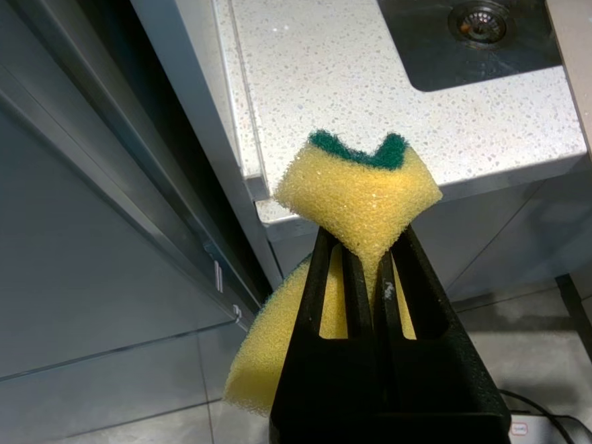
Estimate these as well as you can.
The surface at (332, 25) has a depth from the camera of 44 centimeters.
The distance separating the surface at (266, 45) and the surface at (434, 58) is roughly 38 centimeters.
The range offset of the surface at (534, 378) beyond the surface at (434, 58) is 37 centimeters.
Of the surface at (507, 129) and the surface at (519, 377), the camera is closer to the surface at (507, 129).
